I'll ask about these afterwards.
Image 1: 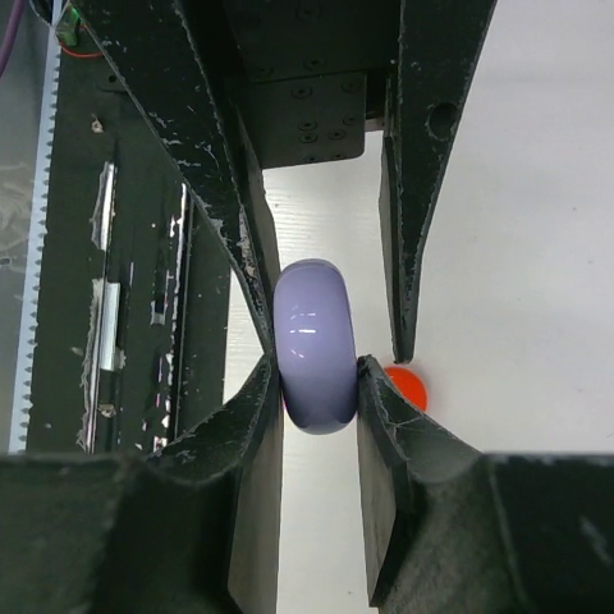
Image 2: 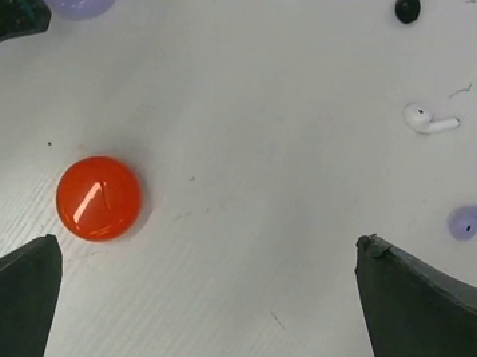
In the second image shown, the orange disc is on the left.
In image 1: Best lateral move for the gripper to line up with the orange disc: right.
